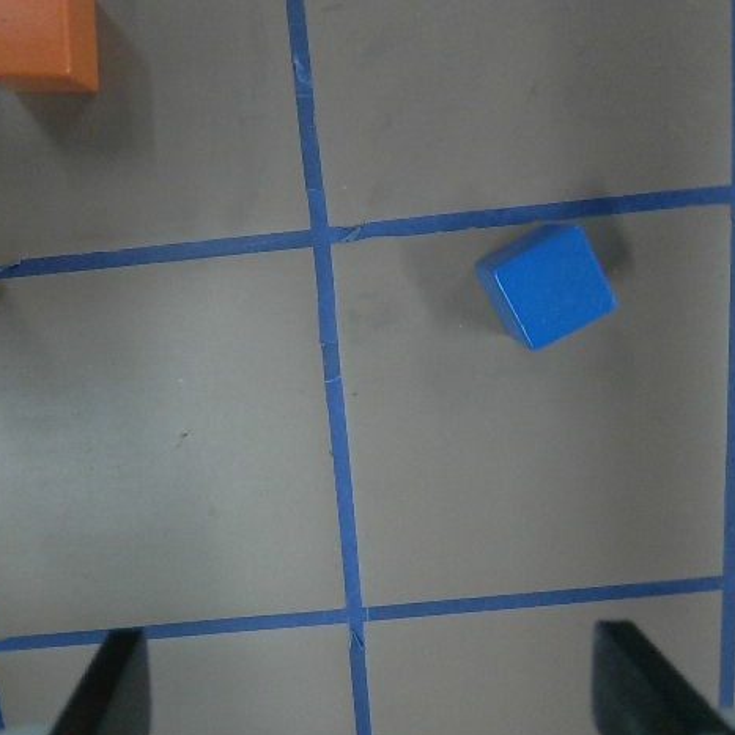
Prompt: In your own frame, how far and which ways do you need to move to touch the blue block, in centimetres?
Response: 10.6 centimeters right, 8.2 centimeters up, 22.2 centimeters forward

